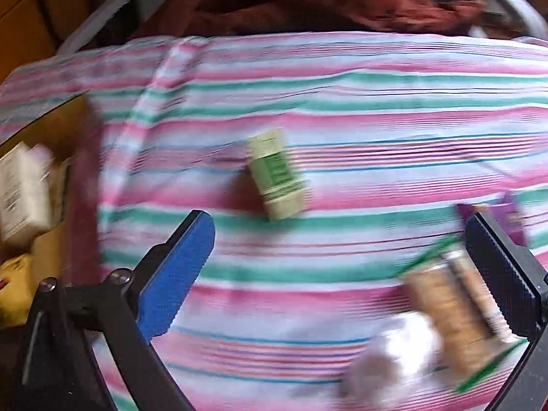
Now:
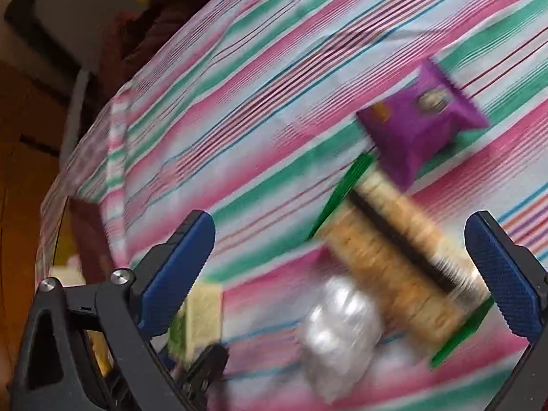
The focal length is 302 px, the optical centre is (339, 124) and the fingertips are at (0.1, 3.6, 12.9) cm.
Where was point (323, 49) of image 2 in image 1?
[430, 144]
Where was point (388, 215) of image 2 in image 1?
[462, 279]
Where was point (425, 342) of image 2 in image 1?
[464, 372]
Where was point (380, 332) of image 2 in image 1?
[437, 361]
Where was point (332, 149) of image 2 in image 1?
[421, 219]
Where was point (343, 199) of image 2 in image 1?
[429, 259]
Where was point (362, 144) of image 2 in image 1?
[447, 226]
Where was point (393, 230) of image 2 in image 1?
[464, 289]
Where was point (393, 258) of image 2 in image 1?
[462, 307]
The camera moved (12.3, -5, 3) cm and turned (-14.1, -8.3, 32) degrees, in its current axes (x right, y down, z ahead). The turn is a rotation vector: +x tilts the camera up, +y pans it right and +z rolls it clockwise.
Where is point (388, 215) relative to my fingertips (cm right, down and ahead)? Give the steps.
Same point in image 1: (462, 279)
Lens distortion: too large to triangulate
Estimated depth: about 14.5 cm
Right of the camera: about 2.5 cm
Down from the camera: about 4.6 cm
From the fingertips = (right, down, depth) - fingertips = (2.5, 4.6, 14.5) - (0.1, 3.6, 12.9) = (2.4, 1.0, 1.6) cm
Between the fingers? maybe
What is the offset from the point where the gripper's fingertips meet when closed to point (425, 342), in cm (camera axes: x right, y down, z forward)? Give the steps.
Same point in image 1: (464, 372)
Lens distortion: too large to triangulate
Estimated depth: about 11.3 cm
Right of the camera: about 4.2 cm
Down from the camera: about 10.5 cm
From the fingertips = (right, down, depth) - fingertips = (4.2, 10.5, 11.3) - (0.1, 3.6, 12.9) = (4.1, 6.9, -1.6) cm
Between the fingers? no
